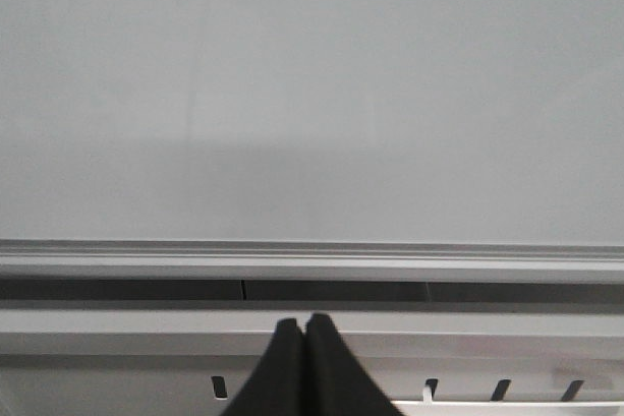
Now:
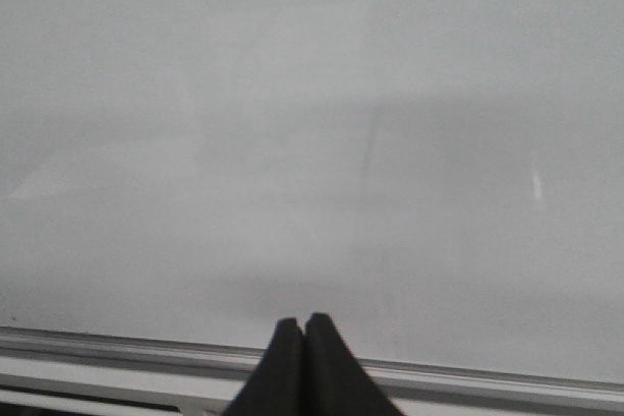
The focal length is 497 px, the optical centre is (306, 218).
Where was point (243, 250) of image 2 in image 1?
[7, 110]
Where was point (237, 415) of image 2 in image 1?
on the gripper
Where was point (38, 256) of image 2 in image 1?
out of view
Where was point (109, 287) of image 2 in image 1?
out of view
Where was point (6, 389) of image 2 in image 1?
out of view
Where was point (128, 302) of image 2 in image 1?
out of view
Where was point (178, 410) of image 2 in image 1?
out of view
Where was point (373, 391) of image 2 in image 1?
on the gripper
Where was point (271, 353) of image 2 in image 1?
on the gripper
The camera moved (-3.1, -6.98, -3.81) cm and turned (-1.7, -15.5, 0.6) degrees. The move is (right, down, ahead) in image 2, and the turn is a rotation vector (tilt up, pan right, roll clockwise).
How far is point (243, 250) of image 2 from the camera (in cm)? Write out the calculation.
In image 1: (7, 110)
Lens distortion: small
With the camera's turn undone = (7, 110) rotated by (1.7, 15.5, -0.6) degrees = (166, 109)
Parallax in y = 109 − 250 = -141 px
Pixels from centre = 109 − 218 = -109 px
Depth = (focal length × move down − pixels from centre × move ahead) ÷ parallax = (497 × (-6.98) − (-109) × (-3.81)) ÷ (-141) = (-3469.06 − 415.29) ÷ (-141) = -3884.35 ÷ (-141) = 27.5 cm
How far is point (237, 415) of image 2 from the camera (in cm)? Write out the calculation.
In image 1: it moves with the camera, so can't triangulate
Depth by eye ≈ 7.5 cm
